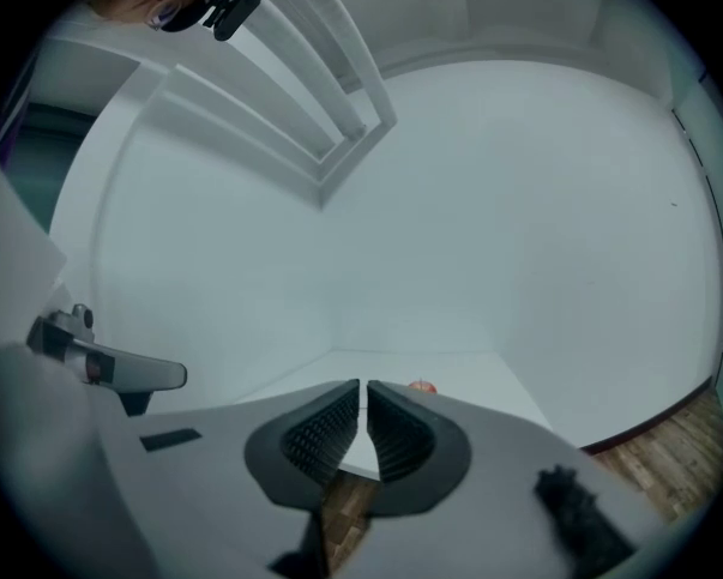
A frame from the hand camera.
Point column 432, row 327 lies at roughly 0.740 metres from the camera.
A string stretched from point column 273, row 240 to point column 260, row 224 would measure 0.083 metres.
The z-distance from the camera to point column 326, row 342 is 0.924 metres.
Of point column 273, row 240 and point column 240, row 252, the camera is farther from point column 273, row 240.
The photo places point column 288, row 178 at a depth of 0.774 metres.
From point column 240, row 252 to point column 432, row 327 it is 0.800 metres.
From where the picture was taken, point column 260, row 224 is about 0.631 metres away.
